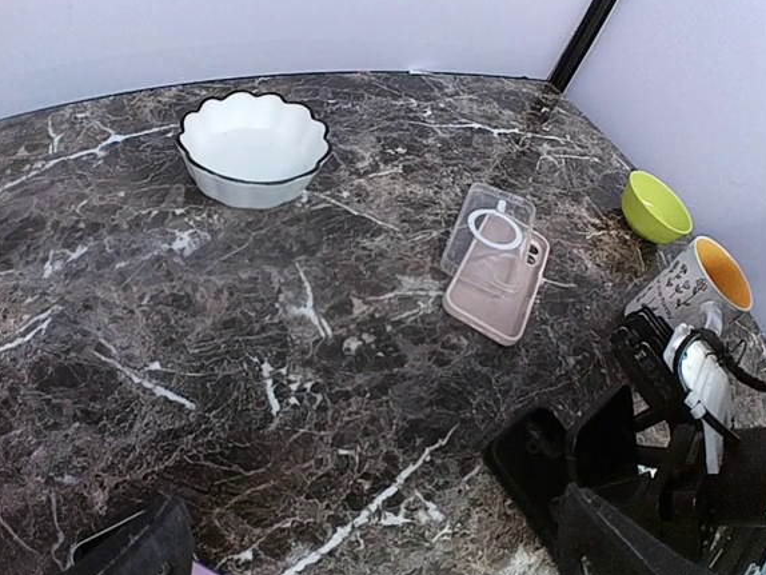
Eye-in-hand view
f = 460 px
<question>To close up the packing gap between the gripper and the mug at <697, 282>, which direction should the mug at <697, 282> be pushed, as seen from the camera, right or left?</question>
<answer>Left</answer>
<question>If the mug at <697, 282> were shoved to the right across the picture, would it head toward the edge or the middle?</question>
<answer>The edge</answer>
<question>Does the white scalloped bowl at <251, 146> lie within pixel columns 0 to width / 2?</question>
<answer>Yes</answer>
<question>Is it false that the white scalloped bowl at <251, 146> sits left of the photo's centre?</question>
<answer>No</answer>
